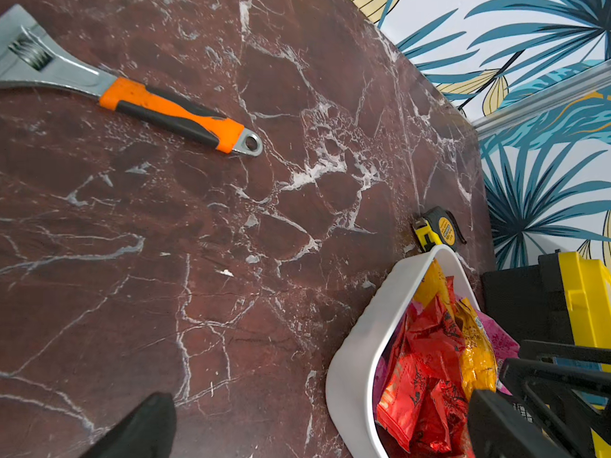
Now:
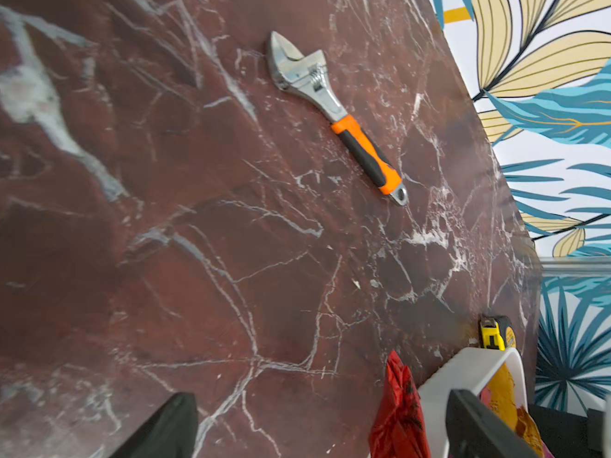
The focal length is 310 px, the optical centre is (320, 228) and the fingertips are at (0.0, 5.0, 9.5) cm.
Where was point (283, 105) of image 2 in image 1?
out of view
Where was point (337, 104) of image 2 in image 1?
[92, 71]
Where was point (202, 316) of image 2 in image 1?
out of view
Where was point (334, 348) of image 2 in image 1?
[219, 356]
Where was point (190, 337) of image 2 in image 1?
out of view
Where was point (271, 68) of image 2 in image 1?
out of view
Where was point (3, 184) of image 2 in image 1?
out of view
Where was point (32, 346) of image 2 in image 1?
out of view
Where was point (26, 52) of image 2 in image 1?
out of view
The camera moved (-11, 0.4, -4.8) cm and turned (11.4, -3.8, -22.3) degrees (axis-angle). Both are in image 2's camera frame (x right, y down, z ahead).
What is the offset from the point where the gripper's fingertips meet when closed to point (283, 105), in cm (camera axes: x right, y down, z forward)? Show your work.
In image 1: out of view, so can't triangulate
Depth ≈ 24.7 cm
Right of the camera ≈ -2.9 cm
Down from the camera ≈ -9.2 cm
Offset = (right, down, depth) - fingertips = (-2.9, -9.2, 24.7) - (0.0, 5.0, 9.5) = (-2.9, -14.2, 15.2) cm
Between the fingers? no
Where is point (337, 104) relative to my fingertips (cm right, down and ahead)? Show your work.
In image 1: (92, 71)
Lens distortion: small
Corrected for the turn = (92, 71) rotated by (-11.4, 3.8, 22.3) degrees = (196, 86)
Parallax in x = 196 - 337 = -141 px
Pixels from centre = 196 - 320 = -124 px
Depth = (focal length × move right - pixels from centre × move ahead) / parallax = (310 × (-11) - (-124) × (-4.8)) / (-141) = (-3410 - 595.2) / (-141) = -4005.2 / (-141) = 28.4 cm
Right of the camera ≈ 1.6 cm
Down from the camera ≈ -10.7 cm
Offset = (right, down, depth) - fingertips = (1.6, -10.7, 28.4) - (0.0, 5.0, 9.5) = (1.6, -15.7, 18.9) cm
Between the fingers? no
